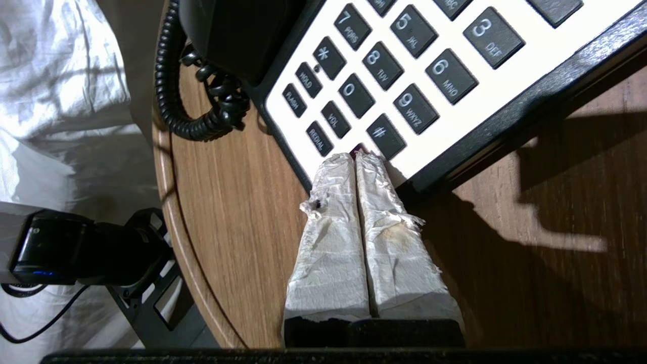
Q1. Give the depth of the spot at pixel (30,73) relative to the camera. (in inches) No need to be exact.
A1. Roughly 14in

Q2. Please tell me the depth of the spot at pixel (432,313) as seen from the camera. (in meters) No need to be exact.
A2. Roughly 0.07m

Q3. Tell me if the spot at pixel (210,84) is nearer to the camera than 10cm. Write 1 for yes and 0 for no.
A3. 0

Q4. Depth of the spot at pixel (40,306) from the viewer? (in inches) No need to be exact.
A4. Roughly 23in

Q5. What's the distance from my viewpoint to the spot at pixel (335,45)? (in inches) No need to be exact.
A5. Roughly 5in

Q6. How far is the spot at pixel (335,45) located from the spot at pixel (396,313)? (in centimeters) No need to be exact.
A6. Roughly 10cm

